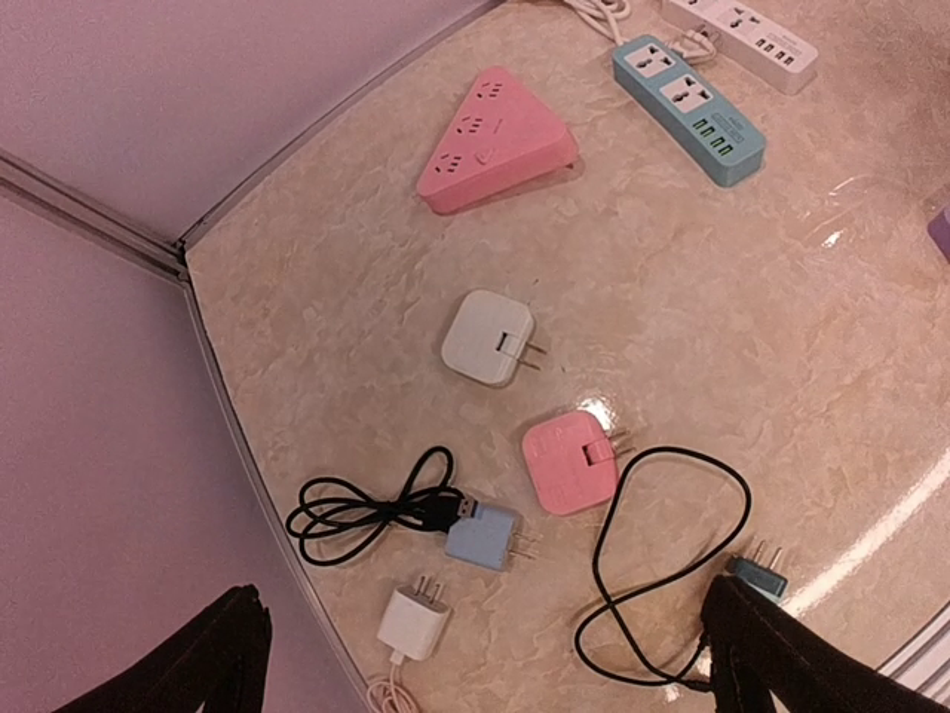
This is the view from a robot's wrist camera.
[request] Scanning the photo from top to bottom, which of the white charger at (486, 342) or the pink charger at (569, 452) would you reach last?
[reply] the pink charger
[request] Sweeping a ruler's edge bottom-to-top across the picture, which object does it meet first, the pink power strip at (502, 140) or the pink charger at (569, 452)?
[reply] the pink charger
